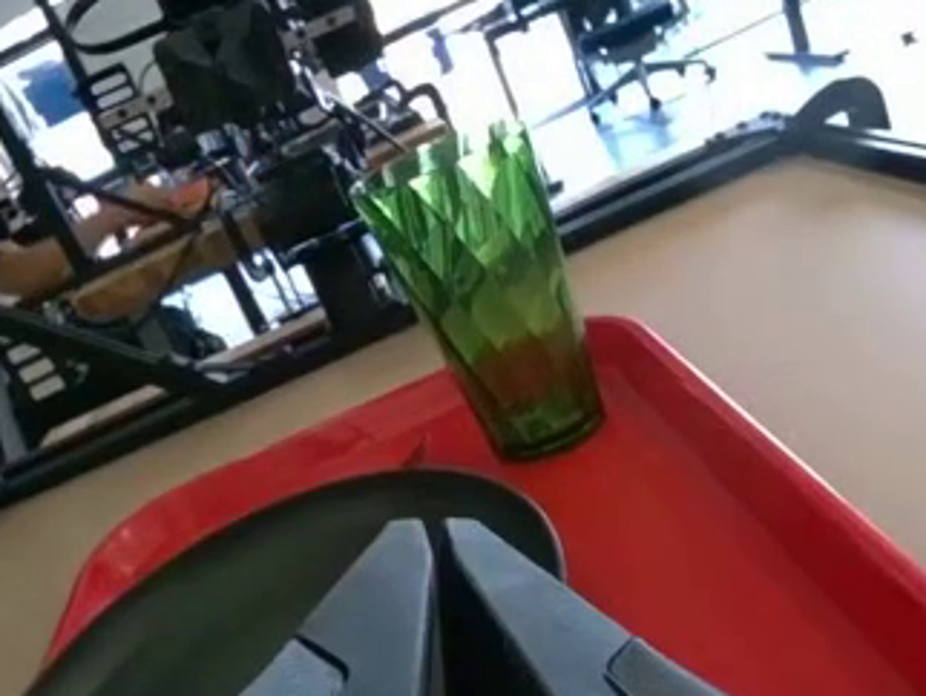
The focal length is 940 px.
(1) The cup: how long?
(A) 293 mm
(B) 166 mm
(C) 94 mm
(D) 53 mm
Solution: B
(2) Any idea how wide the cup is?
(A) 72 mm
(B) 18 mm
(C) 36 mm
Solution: A
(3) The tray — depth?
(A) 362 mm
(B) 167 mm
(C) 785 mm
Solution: A
